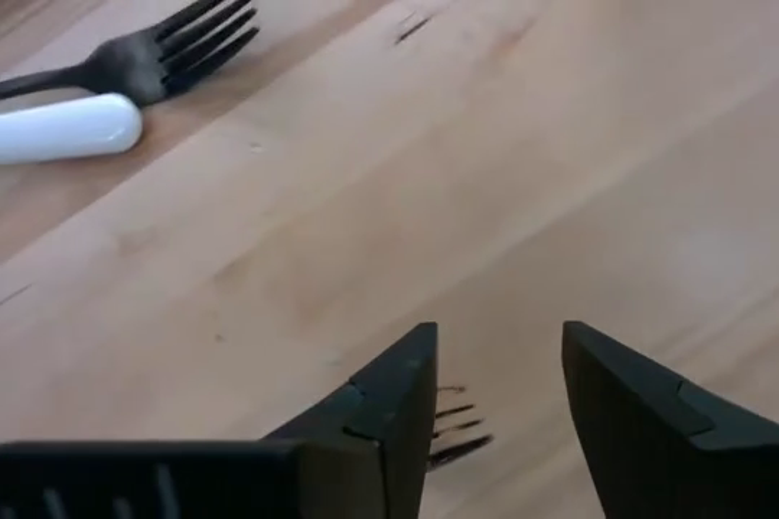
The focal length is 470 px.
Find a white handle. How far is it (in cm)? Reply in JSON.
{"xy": [62, 127], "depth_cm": 14.7}
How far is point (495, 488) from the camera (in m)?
0.136
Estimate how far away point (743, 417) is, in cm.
6.3
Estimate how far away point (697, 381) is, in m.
0.133
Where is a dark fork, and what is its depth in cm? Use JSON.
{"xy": [156, 52], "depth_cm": 15.2}
